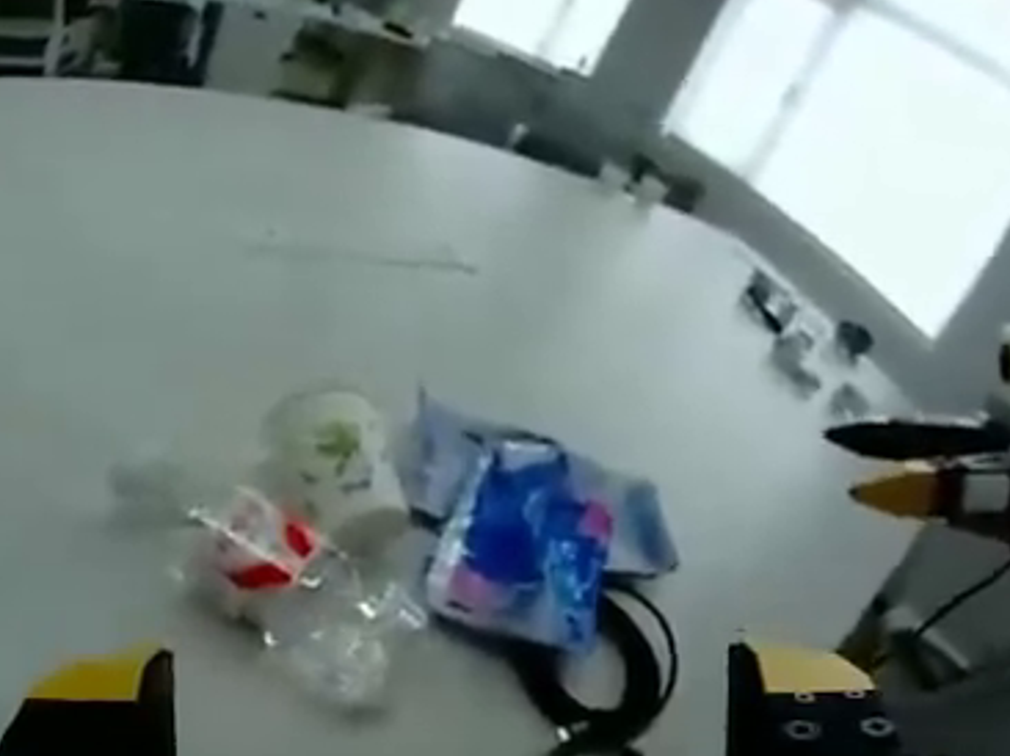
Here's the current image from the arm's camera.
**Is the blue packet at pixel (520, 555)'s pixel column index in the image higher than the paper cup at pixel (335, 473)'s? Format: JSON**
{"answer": "yes"}

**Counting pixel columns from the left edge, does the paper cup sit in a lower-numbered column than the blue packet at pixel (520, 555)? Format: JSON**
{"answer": "yes"}

